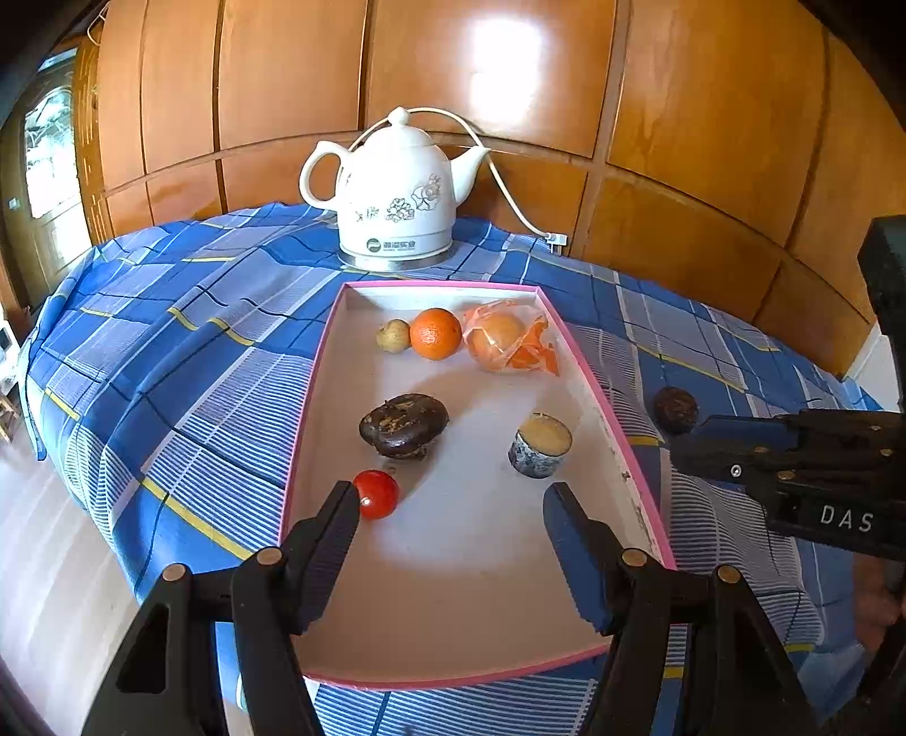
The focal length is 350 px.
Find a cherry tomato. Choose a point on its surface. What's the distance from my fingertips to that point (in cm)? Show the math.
Where the fingertips would meet: pixel (449, 485), depth ≈ 13.1 cm
Cherry tomato: pixel (379, 491), depth ≈ 16.4 cm
Forward = object depth − fingertip depth = 16.4 − 13.1 = 3.3 cm
Right of the fingertips ≈ -3.5 cm
Down from the fingertips ≈ 1.3 cm
Distance = √(forward² + right² + down²) = √(3.3² + (-3.5)² + 1.3²) = 5.0 cm
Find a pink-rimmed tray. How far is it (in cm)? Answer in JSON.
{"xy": [451, 591], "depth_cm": 15.1}
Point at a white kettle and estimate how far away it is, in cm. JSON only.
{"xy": [397, 195], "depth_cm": 33.0}
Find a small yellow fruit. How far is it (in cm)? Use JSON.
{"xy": [394, 333], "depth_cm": 25.8}
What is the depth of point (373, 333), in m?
0.29
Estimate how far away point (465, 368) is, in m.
0.27
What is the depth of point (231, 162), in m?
0.52
